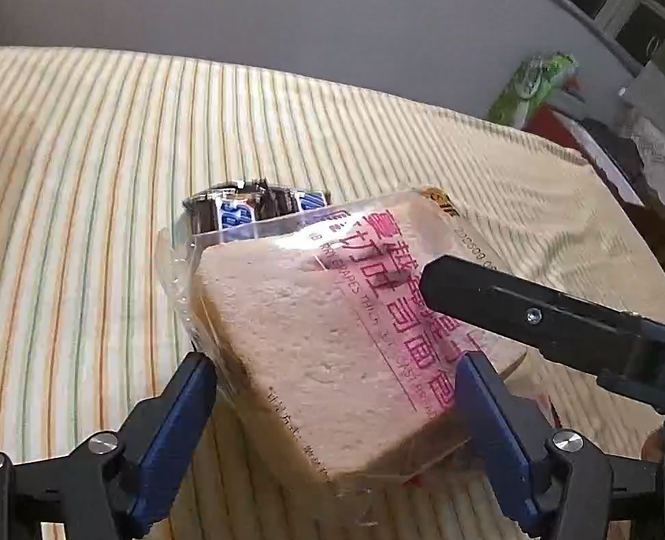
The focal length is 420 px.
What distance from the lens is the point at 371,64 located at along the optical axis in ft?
2.444

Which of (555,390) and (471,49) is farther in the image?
(471,49)

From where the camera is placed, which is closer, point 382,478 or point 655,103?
point 382,478

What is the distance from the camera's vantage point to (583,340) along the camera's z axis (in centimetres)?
9.5

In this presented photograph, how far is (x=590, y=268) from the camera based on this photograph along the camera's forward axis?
0.979 ft

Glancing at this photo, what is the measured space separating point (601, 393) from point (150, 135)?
0.296m

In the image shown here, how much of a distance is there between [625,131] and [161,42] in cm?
128.5

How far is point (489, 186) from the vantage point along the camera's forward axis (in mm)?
305

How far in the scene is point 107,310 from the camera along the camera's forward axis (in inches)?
5.37

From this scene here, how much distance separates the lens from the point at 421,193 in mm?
155

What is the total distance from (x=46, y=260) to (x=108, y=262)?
26 millimetres

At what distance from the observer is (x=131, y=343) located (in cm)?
13.4

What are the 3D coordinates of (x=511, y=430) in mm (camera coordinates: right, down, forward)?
(38, 35, 79)

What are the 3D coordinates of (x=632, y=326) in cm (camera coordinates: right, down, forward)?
(7.5, 1.5, 8.5)

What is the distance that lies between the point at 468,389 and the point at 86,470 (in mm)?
90

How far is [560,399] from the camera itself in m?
0.194

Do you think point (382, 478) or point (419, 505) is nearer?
point (382, 478)

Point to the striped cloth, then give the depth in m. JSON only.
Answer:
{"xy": [72, 204], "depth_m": 0.154}
